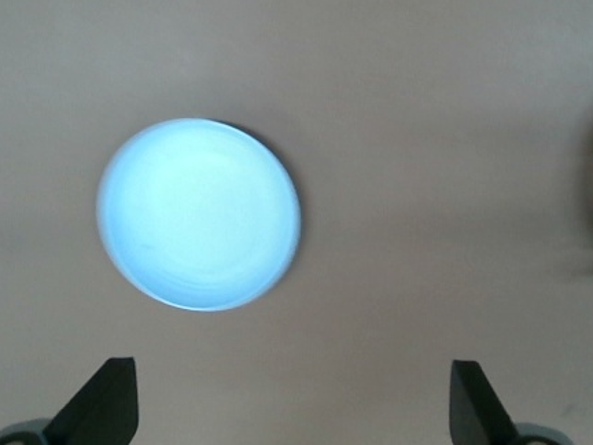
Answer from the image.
For a two-finger grasp, how wide is the blue plate? Reply in plain English.
The real width of the blue plate is roughly 0.20 meters.

So how far away from us is the blue plate in this picture? Reply in plain English.
The picture puts the blue plate at a depth of 0.55 meters.

